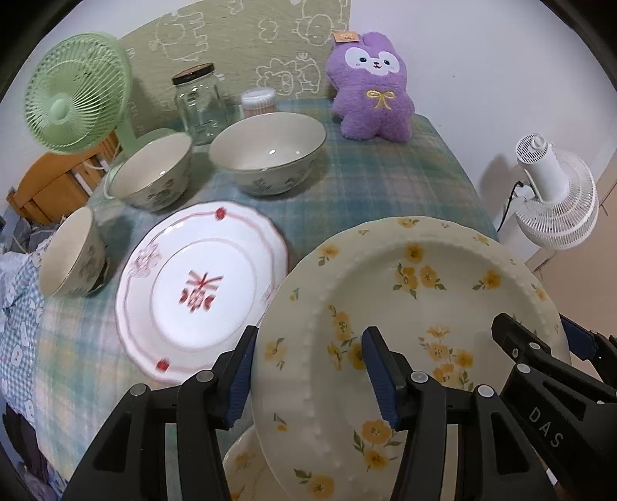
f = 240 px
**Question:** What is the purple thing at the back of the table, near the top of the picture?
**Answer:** It is a fuzzy purple plush toy with a white face and a yellow bow.

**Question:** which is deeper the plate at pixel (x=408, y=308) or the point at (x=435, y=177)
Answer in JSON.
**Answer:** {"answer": "point at (x=435, y=177)"}

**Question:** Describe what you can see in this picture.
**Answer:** Black gripper fingers reach over a table with a plaid cloth, where there are floral plates, several white bowls, a glass jar and a purple plush toy, with a green fan and a white fan nearby.

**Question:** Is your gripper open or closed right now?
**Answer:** My gripper is open, with its black fingers spread apart.

